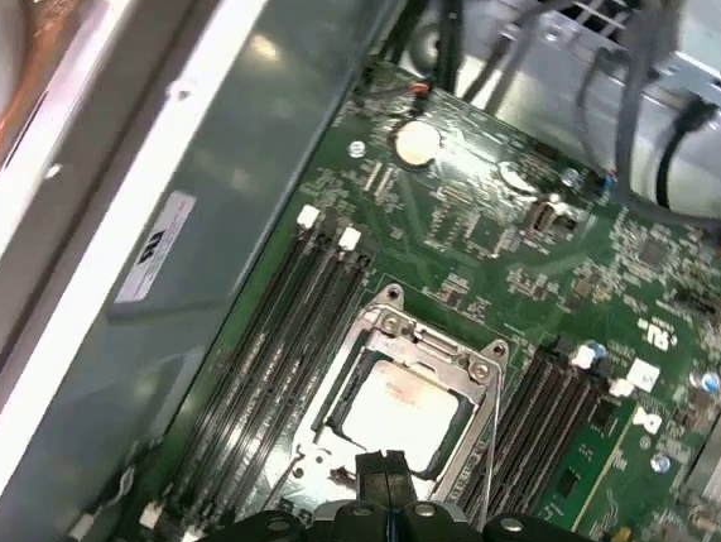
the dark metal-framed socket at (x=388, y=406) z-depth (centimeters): 22.4
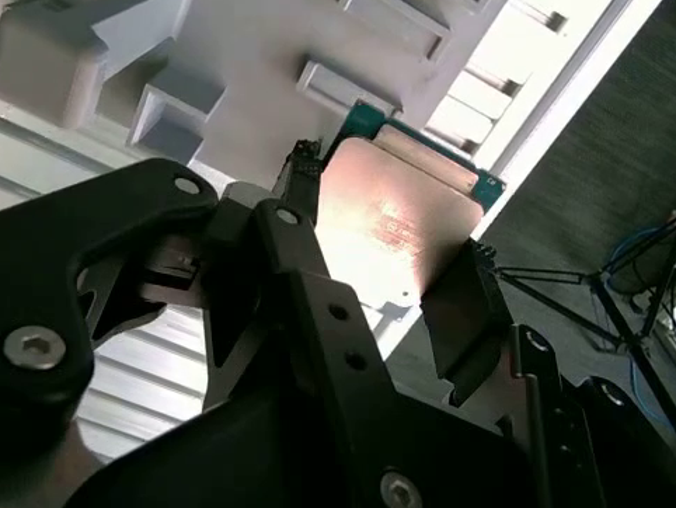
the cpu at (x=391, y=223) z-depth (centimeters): 14.6
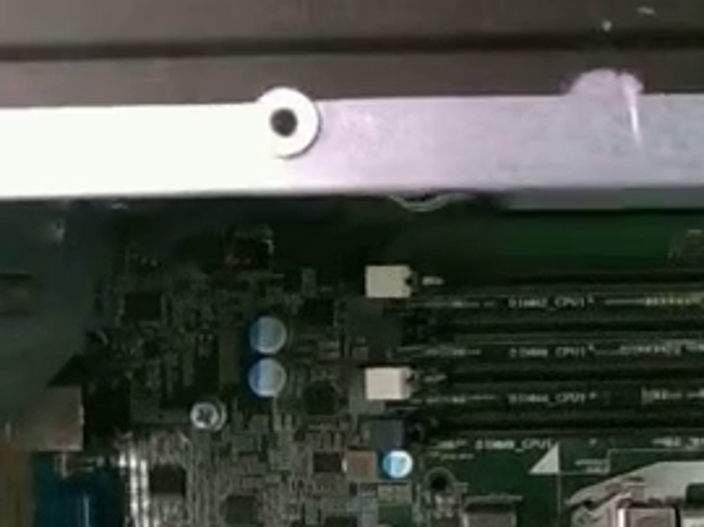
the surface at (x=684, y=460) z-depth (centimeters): 21.3
